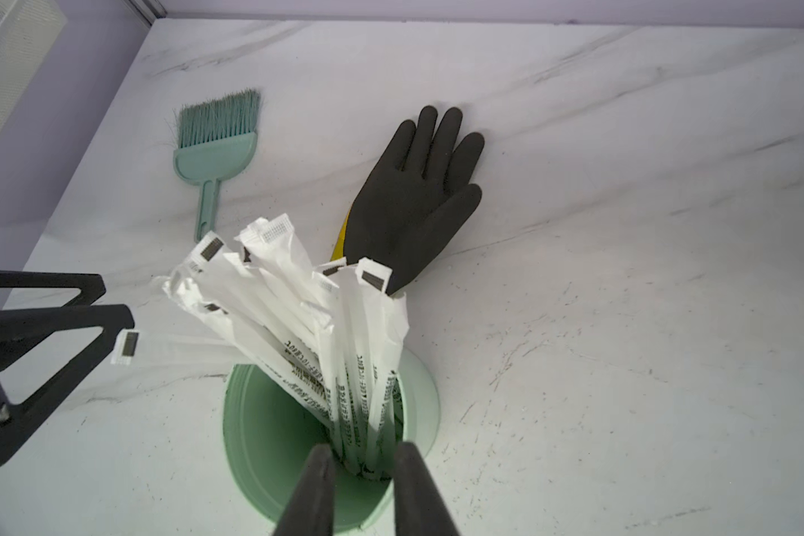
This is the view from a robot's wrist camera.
[request] How far ahead of the fingertips is the mint-green cup seen at (271, 431), measured along the gripper's pointing direction?
[reply] ~0.098 m
[request] Tell me the sideways distance I'd have to cover to line up with the mint-green cup seen at (271, 431).
[reply] Left: 0.056 m
